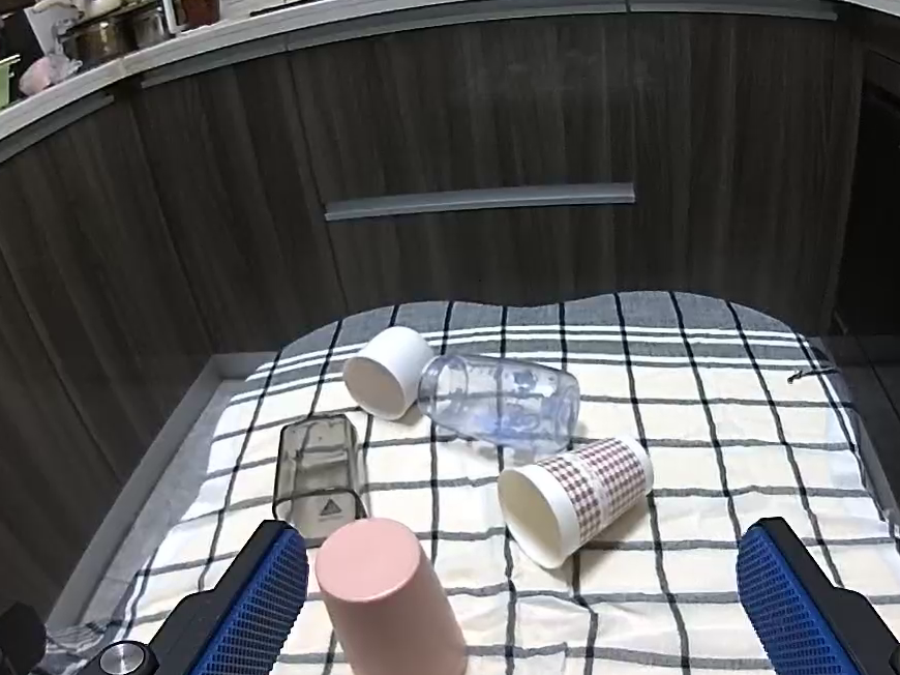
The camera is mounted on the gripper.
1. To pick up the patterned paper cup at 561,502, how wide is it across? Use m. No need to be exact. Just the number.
0.06
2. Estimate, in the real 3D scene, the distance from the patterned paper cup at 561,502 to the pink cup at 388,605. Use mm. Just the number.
137
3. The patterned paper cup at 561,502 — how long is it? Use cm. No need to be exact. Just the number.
11
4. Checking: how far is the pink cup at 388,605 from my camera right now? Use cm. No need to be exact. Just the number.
30
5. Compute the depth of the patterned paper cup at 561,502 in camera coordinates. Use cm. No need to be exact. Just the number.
40
